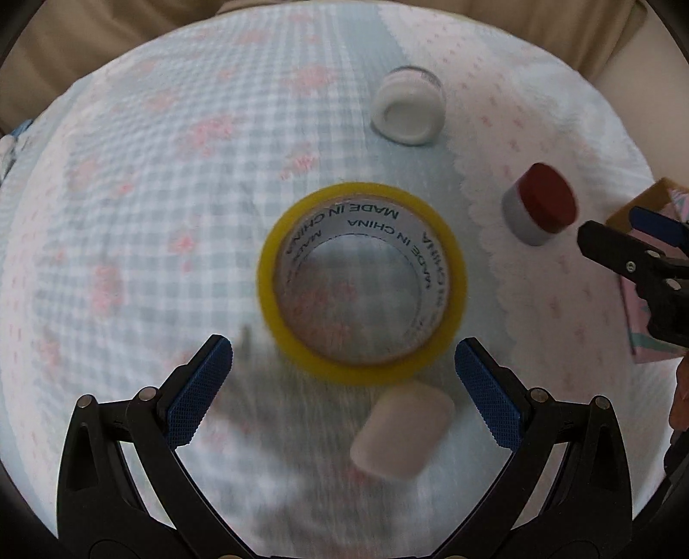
Comparing the spot at pixel column 532, row 125 and the spot at pixel column 536, row 166, the more distant object is the spot at pixel column 532, row 125.
The estimated depth of the spot at pixel column 443, row 430 from the camera is 10.7 cm.
Going straight from the spot at pixel column 456, row 466 to the spot at pixel column 536, row 166 covers 20.9 cm.
The camera sees the spot at pixel column 221, row 448 at a depth of 10.7 cm.
The spot at pixel column 532, row 125 and the spot at pixel column 221, row 448 are 39.4 cm apart.
Measured from the camera, the spot at pixel column 514, row 102 is 22.1 cm away.
Of the spot at pixel column 434, row 82 and the spot at pixel column 456, row 466, the one in front from the camera's view is the spot at pixel column 456, row 466.
